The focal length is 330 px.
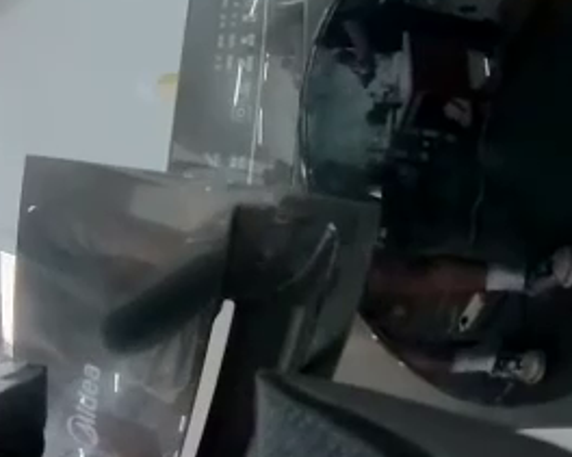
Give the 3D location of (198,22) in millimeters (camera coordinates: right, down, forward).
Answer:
(-84, -237, 329)

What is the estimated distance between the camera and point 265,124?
0.332 meters

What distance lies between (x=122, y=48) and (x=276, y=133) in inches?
43.98

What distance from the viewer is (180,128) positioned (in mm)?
338

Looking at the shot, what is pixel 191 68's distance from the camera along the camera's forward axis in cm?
33.2

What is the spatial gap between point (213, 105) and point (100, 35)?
3.779 ft

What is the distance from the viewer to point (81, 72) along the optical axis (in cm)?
106.3

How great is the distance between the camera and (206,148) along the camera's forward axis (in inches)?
13.30

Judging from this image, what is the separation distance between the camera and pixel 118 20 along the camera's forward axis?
3.394ft

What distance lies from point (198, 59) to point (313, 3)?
0.453ft

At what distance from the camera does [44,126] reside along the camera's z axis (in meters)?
1.095

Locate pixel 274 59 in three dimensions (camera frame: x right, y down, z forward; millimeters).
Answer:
(-3, -174, 326)

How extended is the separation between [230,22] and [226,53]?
0.037 metres

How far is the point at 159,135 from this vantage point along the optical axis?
111.3 cm

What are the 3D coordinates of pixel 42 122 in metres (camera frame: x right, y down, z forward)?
(-1.020, -0.478, 1.092)

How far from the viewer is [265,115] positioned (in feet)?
1.087
